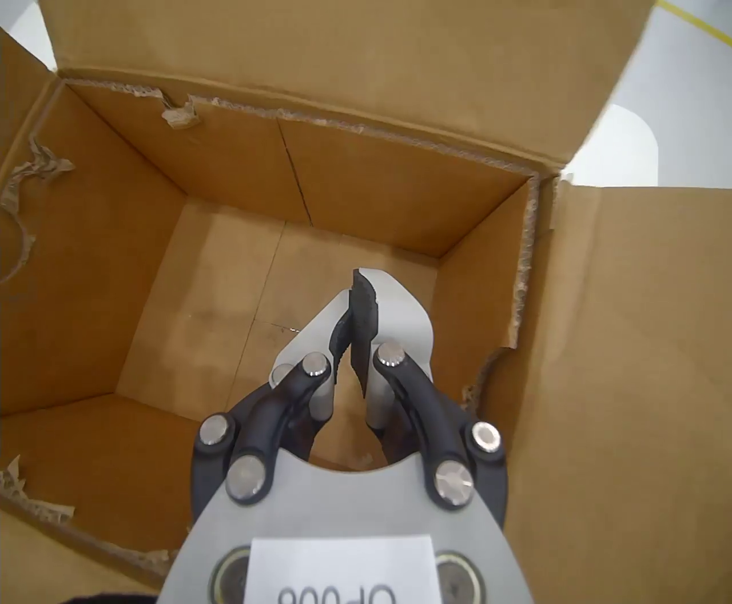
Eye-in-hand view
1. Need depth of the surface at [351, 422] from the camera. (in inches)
That's 10.3 inches.
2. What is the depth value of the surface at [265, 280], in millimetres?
Maybe 283 millimetres.
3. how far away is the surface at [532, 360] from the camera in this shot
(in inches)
Depth: 4.8 inches.
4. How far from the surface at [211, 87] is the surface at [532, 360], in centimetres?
I'd say 21.0 centimetres.
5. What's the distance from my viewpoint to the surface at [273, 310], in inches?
About 11.0 inches from the camera.
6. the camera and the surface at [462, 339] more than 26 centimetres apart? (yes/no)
No
